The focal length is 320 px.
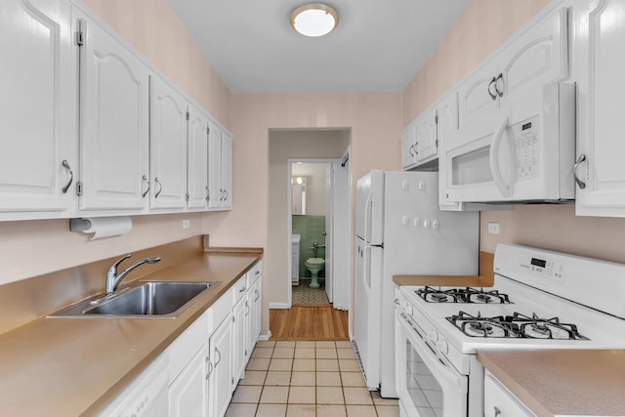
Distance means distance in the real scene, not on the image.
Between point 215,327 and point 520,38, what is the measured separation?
1.89m

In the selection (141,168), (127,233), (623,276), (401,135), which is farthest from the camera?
(401,135)

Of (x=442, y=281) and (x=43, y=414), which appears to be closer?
(x=43, y=414)

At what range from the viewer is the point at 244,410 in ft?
6.95

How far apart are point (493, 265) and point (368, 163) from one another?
5.26 feet

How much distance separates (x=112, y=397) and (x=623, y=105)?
151 centimetres

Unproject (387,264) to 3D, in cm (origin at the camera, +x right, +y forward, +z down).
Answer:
(52, 224, 39)

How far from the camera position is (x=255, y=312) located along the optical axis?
2.81 metres

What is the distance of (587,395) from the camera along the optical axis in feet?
2.60

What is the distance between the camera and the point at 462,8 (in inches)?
76.5

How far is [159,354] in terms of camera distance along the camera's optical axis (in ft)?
3.46

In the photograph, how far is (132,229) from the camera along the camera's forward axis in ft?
6.14

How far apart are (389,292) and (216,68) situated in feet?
7.58

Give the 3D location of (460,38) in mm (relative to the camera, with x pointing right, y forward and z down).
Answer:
(940, 2045, -1079)

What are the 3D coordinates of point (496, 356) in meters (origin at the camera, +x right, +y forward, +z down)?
(0.58, 1.01, 0.47)

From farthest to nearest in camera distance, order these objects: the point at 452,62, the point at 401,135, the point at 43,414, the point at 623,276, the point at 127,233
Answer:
the point at 401,135, the point at 452,62, the point at 127,233, the point at 623,276, the point at 43,414

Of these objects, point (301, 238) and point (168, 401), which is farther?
point (301, 238)

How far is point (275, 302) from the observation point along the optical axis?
4.23 metres

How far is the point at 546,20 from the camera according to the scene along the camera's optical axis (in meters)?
1.13

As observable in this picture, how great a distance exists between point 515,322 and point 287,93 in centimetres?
277

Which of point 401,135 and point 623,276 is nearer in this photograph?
point 623,276

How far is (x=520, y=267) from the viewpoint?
5.14 feet

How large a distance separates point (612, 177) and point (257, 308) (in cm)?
261
